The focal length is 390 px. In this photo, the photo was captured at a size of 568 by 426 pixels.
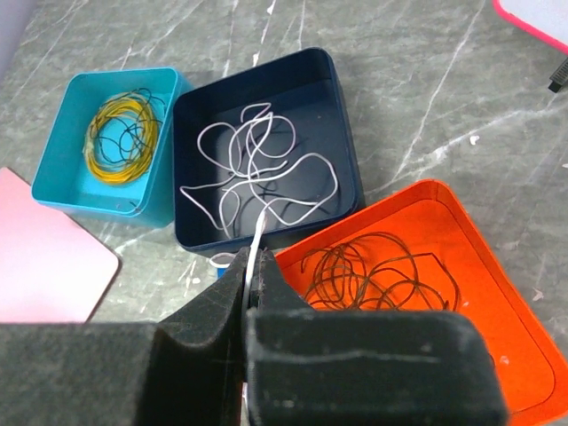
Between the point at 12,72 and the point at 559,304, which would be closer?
the point at 559,304

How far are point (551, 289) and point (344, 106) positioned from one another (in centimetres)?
24.0

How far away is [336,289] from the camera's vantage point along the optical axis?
366 mm

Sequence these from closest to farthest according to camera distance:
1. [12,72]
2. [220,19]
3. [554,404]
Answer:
1. [554,404]
2. [220,19]
3. [12,72]

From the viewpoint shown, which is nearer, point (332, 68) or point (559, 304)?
point (559, 304)

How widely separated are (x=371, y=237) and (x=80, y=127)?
0.424 meters

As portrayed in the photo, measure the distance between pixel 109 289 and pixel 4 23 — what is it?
577mm

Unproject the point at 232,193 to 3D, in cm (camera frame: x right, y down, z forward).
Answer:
(-5.8, -2.2, 43.5)

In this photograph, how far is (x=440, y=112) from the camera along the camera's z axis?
38.5 cm

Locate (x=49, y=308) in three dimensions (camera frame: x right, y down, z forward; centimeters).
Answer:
(-29.9, 12.2, 47.8)

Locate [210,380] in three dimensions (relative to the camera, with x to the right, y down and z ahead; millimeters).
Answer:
(-10, 22, 50)

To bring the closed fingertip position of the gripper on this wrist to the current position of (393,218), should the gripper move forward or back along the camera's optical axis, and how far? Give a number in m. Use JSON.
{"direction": "forward", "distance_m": 0.218}

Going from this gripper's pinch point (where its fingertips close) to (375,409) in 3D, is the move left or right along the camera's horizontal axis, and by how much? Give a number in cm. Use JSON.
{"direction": "right", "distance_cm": 1.7}

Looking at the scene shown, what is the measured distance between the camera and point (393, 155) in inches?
15.30

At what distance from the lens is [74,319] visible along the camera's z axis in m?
0.459

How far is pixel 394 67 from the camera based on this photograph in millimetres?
416

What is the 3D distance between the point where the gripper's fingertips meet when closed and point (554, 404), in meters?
0.258

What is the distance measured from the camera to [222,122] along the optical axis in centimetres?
46.7

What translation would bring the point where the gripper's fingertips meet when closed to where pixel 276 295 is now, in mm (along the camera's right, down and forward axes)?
(8, 2, -54)

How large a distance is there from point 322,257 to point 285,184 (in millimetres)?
94

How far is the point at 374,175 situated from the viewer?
0.389 meters

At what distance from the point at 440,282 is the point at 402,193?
0.288 feet

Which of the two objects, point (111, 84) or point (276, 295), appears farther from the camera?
point (111, 84)

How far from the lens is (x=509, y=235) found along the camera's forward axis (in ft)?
1.097

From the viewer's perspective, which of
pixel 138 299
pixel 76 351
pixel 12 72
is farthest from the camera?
pixel 12 72

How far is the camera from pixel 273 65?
0.404 m

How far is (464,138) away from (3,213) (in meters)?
0.627
